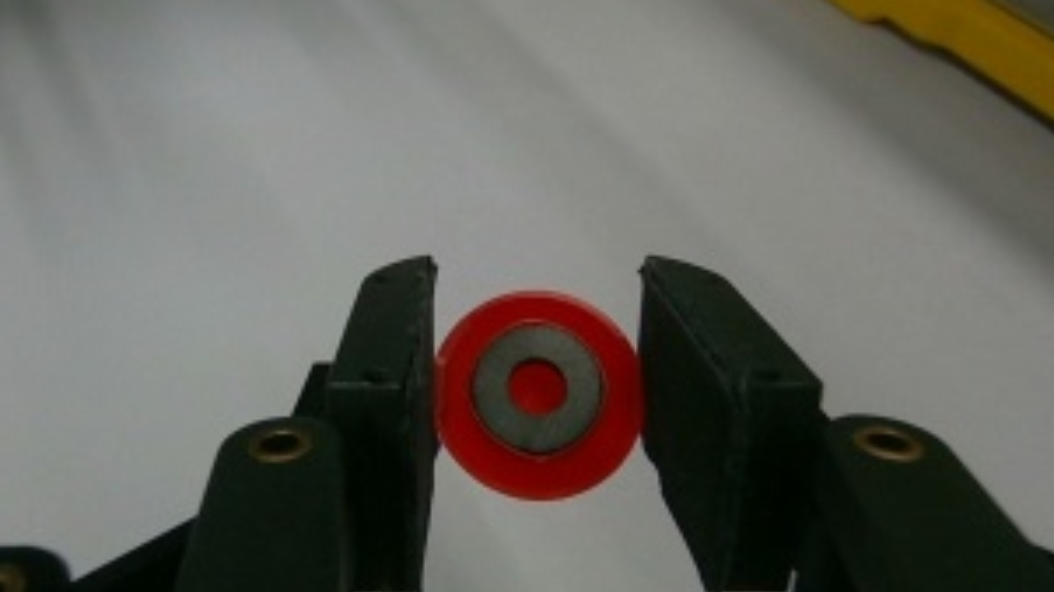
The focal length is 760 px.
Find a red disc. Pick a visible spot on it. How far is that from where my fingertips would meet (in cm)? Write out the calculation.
Where the fingertips would meet: pixel (535, 317), depth ~ 11.2 cm
Red disc: pixel (541, 474), depth ~ 9.0 cm
Forward = object depth - fingertip depth = 9.0 - 11.2 = -2.2 cm
Right of the fingertips ~ -0.1 cm
Down from the fingertips ~ 1.7 cm
Total distance = sqrt(forward**2 + right**2 + down**2) = sqrt((-2.2)**2 + (-0.1)**2 + 1.7**2) = 2.8 cm
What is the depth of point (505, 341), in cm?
9.1
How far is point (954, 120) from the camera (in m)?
0.257
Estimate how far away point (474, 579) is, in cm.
17.5
